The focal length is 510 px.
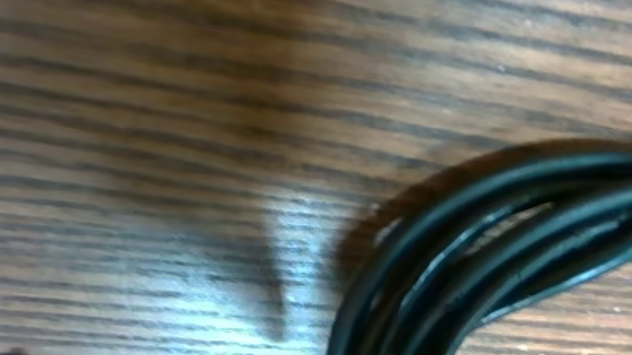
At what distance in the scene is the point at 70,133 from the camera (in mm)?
80

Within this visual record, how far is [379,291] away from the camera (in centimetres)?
9.2

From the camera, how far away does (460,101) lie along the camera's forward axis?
0.08 m

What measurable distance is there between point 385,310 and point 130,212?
0.05 m

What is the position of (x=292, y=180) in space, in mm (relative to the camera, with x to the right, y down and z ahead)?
(-4, 1, 86)

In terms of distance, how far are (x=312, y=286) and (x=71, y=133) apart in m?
0.05

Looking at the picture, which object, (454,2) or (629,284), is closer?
(454,2)

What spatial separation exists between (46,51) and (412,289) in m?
0.07

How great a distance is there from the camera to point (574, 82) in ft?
0.27

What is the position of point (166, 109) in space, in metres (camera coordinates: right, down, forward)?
(-0.023, -0.010, 0.079)

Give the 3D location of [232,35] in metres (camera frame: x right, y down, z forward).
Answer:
(-0.012, -0.020, 0.075)

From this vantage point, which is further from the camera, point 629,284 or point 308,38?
point 629,284

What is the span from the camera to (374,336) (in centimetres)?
9.3

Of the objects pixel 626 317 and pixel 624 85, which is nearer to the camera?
pixel 624 85

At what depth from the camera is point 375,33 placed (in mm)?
76

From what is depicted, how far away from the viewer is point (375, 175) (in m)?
0.09

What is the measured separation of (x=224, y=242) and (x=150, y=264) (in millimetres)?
14

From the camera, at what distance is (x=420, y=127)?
0.08 m

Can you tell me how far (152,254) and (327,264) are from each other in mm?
31

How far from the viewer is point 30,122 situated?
79mm

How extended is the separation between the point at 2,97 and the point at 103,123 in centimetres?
1.4
